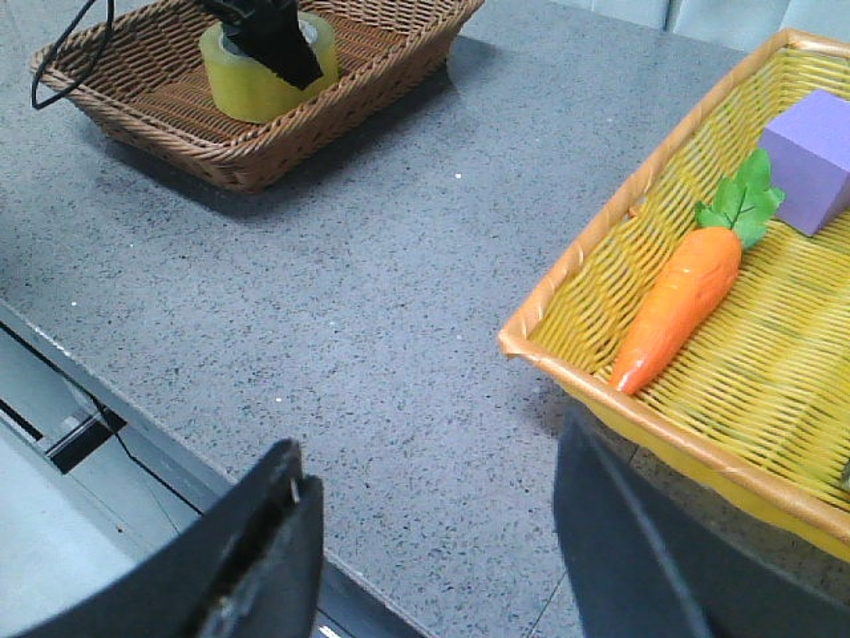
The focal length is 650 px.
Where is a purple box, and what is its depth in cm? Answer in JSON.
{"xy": [804, 140], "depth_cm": 41.3}
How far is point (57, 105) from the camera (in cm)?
60.1
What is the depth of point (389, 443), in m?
0.351
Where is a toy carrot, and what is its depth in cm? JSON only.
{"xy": [700, 271], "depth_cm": 37.8}
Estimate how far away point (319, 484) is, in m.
0.119
